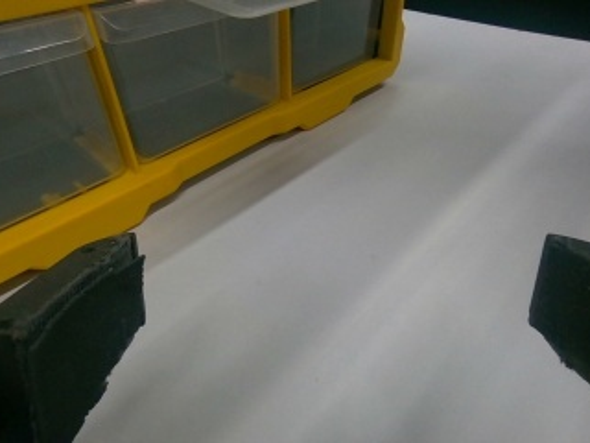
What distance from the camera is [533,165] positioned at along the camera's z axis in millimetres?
271

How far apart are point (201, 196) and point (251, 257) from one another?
0.207 ft

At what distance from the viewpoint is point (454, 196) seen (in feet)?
0.814

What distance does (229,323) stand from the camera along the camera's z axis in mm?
181

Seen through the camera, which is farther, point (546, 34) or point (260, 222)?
point (546, 34)

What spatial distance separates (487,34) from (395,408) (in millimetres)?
482

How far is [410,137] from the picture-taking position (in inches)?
11.93

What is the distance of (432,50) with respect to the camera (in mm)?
439

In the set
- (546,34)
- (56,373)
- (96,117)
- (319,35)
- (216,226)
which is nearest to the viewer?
(56,373)

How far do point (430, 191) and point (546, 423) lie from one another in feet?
0.466

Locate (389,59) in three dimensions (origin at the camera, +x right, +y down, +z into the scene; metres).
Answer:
(0.084, -0.142, 0.351)

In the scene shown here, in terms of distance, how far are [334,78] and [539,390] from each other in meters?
0.253

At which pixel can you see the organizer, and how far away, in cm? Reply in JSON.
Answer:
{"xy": [187, 174], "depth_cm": 23.7}

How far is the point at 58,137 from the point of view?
184 mm

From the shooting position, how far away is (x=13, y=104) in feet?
0.539

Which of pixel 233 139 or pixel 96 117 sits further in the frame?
pixel 233 139

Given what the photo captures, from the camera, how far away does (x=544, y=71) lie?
1.288 feet

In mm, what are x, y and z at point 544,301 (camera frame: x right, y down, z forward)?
(49, 16, 77)
